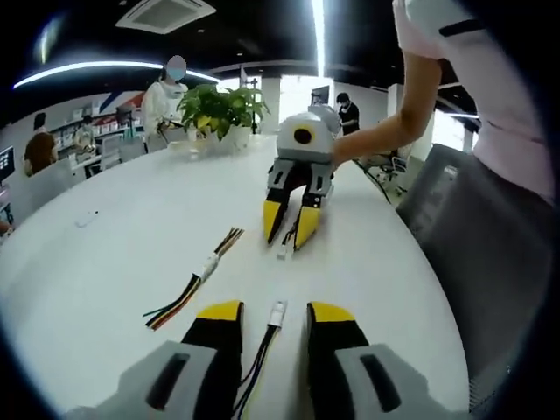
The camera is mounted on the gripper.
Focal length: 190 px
Which is the closer of the two, the spot at (365, 287) or the spot at (189, 229)? Answer in JSON.
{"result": "spot at (365, 287)"}
which of the spot at (290, 283) and the spot at (276, 89) does the camera see from farther away
Answer in JSON.
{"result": "spot at (276, 89)"}
Please report the distance between the lens and the spot at (226, 75). Answer in centimeters. Answer in JSON.
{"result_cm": 449.8}
Which is farther out, the spot at (192, 73) or the spot at (209, 240)? Answer in JSON.
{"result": "spot at (192, 73)"}
